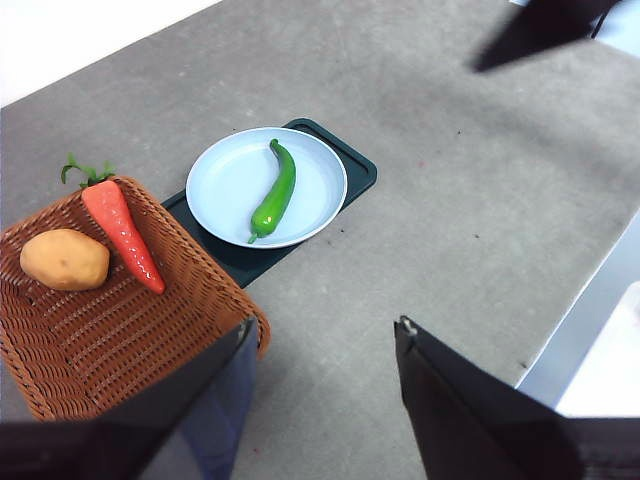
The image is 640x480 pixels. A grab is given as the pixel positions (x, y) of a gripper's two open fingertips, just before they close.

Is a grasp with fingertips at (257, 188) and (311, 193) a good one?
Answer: Yes

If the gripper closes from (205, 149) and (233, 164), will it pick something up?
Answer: Yes

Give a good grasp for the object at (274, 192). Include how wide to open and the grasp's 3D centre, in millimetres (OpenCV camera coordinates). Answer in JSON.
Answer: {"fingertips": [[264, 190], [305, 185]], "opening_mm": 53, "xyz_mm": [-56, -69, 591]}

